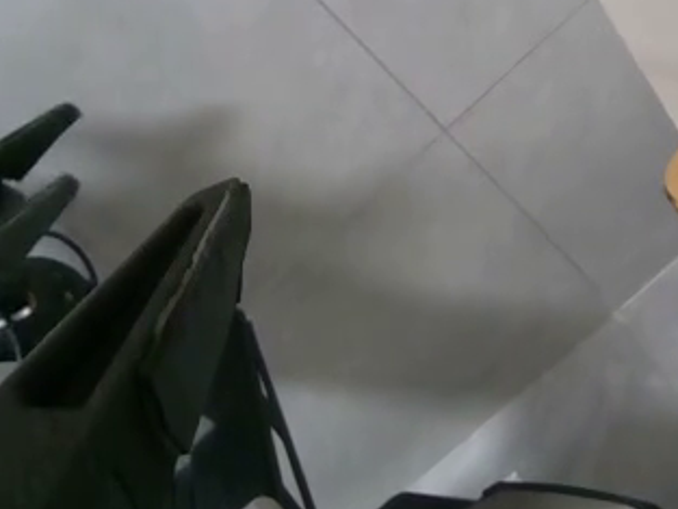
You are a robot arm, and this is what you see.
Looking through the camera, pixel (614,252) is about 0.827 metres away.
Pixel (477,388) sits 0.947 metres from the camera.
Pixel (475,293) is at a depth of 0.847 metres.
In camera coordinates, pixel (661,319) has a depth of 0.837 metres.
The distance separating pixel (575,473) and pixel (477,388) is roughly 0.168 metres.
